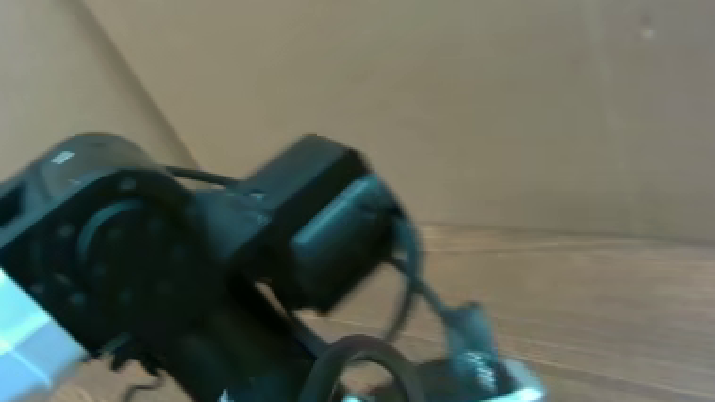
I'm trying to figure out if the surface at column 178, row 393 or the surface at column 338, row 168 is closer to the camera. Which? the surface at column 338, row 168
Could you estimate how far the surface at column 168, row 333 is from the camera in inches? 8.6 inches
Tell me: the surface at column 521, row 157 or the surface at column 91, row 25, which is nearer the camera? the surface at column 521, row 157
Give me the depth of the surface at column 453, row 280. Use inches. 27.6 inches
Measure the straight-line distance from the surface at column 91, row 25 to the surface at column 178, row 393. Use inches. 23.0 inches
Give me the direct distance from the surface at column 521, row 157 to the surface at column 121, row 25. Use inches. 23.0 inches
